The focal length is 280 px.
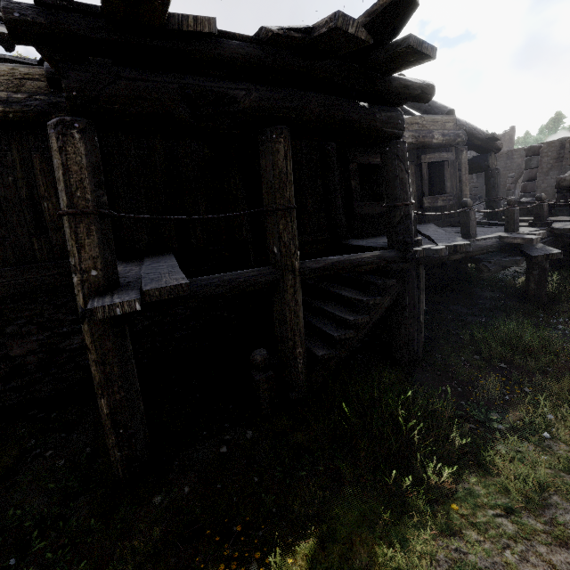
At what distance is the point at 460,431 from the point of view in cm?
365

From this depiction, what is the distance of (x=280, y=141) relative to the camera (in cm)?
370

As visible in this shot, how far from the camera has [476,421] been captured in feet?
12.6

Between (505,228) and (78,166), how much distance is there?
7.89 metres

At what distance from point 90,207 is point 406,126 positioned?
766cm

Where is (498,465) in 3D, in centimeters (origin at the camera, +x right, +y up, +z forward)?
(218, -184, 291)

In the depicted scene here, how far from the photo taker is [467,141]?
9.12 meters

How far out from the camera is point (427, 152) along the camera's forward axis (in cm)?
797

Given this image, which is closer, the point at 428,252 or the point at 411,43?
the point at 411,43

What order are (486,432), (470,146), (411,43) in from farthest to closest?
(470,146) > (486,432) > (411,43)

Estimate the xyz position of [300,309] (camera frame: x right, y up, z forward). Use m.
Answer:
(0.23, -0.36, 4.15)

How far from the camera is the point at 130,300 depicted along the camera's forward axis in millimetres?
2822

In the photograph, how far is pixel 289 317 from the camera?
406 cm

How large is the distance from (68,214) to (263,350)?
2808 millimetres

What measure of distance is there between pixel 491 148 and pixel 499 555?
10833mm

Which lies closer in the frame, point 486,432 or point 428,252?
point 486,432

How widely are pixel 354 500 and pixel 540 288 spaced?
752 cm

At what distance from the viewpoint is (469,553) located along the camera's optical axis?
2.30m

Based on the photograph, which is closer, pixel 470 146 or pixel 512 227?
pixel 512 227

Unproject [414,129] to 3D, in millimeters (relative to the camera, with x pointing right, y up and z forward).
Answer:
(3456, 4145, 7602)

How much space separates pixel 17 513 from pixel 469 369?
6.53 metres

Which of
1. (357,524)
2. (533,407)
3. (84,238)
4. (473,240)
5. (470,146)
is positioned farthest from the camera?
(470,146)

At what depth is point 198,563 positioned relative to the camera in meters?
2.56
